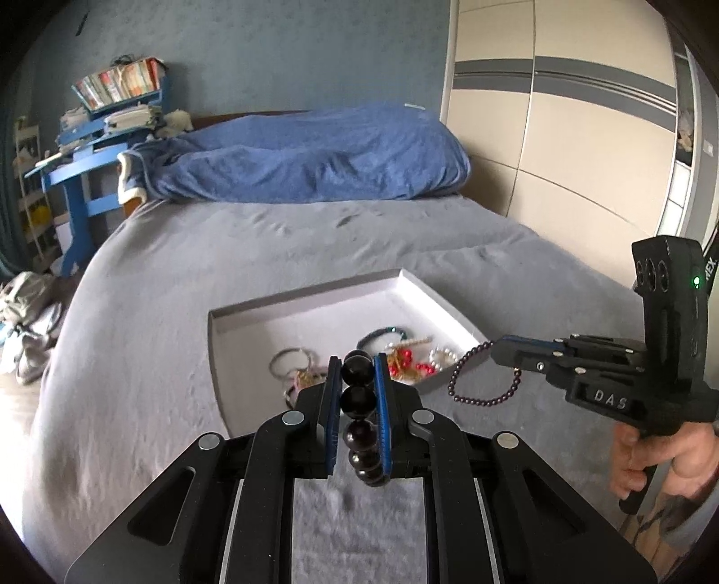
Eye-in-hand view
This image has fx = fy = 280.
<question>Which has more distance from the camera: the spot at [414, 339] or the spot at [423, 384]?</question>
<answer>The spot at [414, 339].</answer>
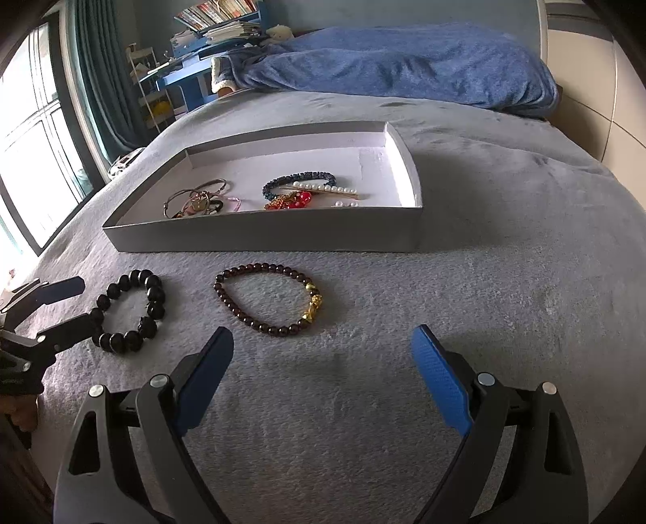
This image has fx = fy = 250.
<question>Which has more distance from the camera: the spot at [209, 285] or the spot at [451, 140]?</question>
<answer>The spot at [451, 140].</answer>
